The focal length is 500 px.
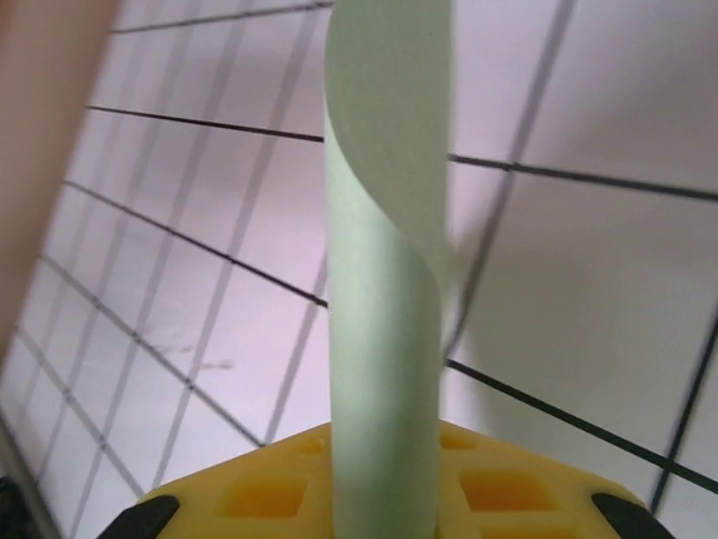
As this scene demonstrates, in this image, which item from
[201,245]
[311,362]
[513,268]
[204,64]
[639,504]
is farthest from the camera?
[204,64]

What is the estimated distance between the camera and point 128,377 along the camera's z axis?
17.43 inches

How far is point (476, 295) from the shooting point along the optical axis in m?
0.239

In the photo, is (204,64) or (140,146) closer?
(204,64)

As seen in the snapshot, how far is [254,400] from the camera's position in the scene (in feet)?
1.076

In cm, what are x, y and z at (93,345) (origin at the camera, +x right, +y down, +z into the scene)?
(-26.6, 7.6, 50.0)

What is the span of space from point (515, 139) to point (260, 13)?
0.928ft

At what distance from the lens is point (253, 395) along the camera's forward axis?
1.082ft

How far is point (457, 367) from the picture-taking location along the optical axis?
9.37 inches

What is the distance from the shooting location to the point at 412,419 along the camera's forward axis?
48 mm

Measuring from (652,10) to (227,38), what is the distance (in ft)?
1.159

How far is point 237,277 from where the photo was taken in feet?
1.199

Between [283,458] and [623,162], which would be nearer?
[283,458]

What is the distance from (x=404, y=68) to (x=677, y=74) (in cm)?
20.3

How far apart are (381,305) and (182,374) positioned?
1.242 feet

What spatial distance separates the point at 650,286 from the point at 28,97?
744 mm

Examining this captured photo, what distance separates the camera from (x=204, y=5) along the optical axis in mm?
485

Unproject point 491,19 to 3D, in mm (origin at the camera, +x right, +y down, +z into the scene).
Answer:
(72, -135, 262)

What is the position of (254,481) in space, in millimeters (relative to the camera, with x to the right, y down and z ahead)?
(-15, 30, 71)

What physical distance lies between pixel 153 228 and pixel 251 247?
0.154 meters

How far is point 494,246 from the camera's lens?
0.778ft

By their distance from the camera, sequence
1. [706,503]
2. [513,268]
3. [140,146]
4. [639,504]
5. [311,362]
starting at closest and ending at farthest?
[639,504] < [706,503] < [513,268] < [311,362] < [140,146]

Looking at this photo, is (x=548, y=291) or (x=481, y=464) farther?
(x=548, y=291)
